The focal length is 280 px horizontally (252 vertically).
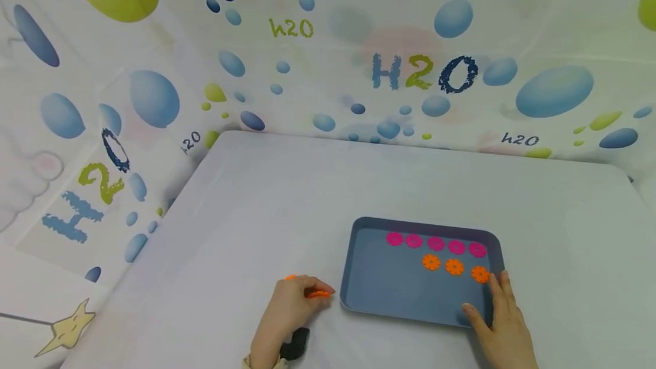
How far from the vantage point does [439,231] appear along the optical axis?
53.3 centimetres

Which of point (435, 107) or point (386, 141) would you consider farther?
point (386, 141)

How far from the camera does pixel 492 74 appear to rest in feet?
1.665

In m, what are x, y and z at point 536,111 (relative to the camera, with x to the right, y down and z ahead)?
(0.438, -0.171, 0.555)

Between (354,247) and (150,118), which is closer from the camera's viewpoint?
(354,247)

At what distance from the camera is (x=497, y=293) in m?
0.411

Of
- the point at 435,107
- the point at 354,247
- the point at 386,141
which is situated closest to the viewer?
the point at 354,247

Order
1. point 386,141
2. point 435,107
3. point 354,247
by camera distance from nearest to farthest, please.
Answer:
point 354,247, point 435,107, point 386,141

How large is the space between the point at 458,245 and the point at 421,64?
0.391 m

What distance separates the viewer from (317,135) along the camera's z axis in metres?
0.747

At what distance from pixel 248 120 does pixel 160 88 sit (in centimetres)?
20.2

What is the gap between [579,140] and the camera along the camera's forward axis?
1.940ft

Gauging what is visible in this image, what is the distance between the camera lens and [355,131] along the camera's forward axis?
28.00 inches

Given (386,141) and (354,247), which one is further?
(386,141)

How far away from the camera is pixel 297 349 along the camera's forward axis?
41.1 cm

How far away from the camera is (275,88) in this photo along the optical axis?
0.638 metres

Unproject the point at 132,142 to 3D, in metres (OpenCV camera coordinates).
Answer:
(-0.359, -0.087, 0.557)

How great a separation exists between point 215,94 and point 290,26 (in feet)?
0.959

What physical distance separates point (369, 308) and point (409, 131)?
1.466ft

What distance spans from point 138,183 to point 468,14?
650 mm

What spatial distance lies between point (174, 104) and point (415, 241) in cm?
60.5

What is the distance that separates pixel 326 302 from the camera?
1.499ft

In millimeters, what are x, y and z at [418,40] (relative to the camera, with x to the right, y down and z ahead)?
(160, -280, 479)
